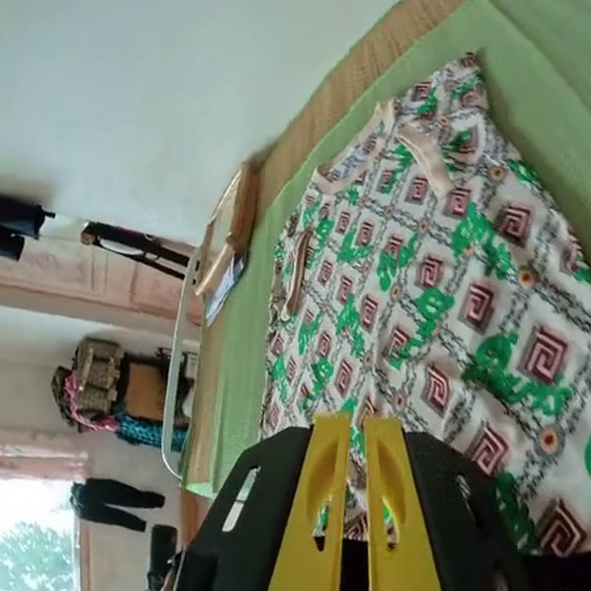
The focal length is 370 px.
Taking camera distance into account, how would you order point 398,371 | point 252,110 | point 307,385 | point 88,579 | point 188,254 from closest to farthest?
point 398,371, point 307,385, point 252,110, point 188,254, point 88,579

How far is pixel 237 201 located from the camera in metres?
1.175

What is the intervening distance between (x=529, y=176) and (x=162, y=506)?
12.157 feet

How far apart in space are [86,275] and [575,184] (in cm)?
245.4

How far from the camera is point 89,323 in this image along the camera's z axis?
2.506 m

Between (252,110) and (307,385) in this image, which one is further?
(252,110)

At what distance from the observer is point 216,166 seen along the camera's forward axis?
1346 mm

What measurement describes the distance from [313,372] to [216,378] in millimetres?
609

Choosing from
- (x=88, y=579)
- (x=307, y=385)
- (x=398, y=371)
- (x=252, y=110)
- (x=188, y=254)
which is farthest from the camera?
(x=88, y=579)

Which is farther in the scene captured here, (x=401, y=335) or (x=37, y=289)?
(x=37, y=289)

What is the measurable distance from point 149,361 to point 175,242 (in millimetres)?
1614

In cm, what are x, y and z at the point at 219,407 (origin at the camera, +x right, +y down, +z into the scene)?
(-21.9, 30.3, 100.8)

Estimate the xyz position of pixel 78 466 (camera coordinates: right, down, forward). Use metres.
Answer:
(-2.063, 1.366, 2.864)

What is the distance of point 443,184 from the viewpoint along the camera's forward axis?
0.443 m

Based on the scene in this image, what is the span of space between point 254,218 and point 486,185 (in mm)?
891

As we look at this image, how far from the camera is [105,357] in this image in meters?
2.655

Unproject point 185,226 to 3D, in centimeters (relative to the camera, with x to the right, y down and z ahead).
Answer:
(-47.2, -31.6, 163.3)

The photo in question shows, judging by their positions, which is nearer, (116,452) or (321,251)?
(321,251)

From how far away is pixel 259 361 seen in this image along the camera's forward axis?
2.714ft

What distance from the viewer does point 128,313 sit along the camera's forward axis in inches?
102.13

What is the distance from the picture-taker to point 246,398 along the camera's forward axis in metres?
0.844

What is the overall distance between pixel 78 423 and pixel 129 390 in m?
0.639

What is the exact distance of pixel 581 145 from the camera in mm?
285
